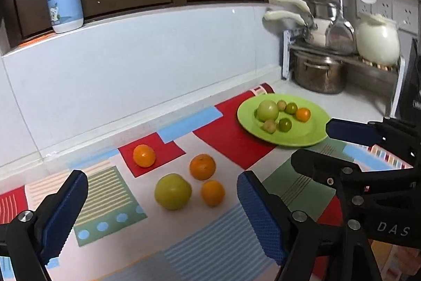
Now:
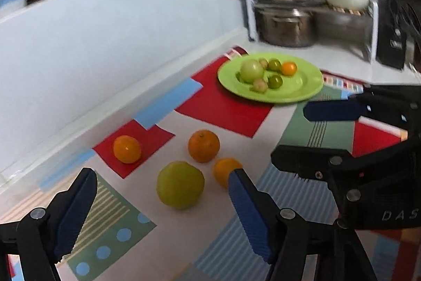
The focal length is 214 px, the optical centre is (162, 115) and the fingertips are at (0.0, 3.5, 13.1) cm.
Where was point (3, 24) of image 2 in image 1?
[63, 38]
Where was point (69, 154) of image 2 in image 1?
[99, 149]
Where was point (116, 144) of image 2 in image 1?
[136, 149]
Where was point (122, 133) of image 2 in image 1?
[143, 142]
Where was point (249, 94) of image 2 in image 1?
[257, 132]
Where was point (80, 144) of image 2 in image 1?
[109, 143]
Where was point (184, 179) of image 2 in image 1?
[175, 189]
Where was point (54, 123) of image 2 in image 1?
[91, 122]
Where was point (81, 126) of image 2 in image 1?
[113, 128]
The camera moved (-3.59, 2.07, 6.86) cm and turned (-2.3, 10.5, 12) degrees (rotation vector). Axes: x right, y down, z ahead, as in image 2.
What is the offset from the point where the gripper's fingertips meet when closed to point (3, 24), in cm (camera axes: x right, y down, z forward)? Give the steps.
In image 1: (63, 38)
Lens distortion: too large to triangulate
Depth by eye ≈ 19.9 cm
Right of the camera ≈ -20.4 cm
Down from the camera ≈ -11.6 cm
Offset = (right, down, depth) - fingertips = (-20.4, -11.6, 19.9) - (0.0, 3.5, 13.1) = (-20.4, -15.1, 6.8) cm
Between the fingers? no
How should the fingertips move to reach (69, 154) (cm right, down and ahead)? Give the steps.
In image 1: (99, 149)
Lens distortion: small
Without the rotation = (99, 149) rotated by (2.3, -10.5, -12) degrees = (63, 160)
Shift in x = 63 - 69 = -6 px, too small to triangulate
Depth by eye ≈ 30.3 cm
Right of the camera ≈ -14.2 cm
Down from the camera ≈ 6.1 cm
Offset = (right, down, depth) - fingertips = (-14.2, 6.1, 30.3) - (0.0, 3.5, 13.1) = (-14.2, 2.6, 17.2) cm
Between the fingers? no
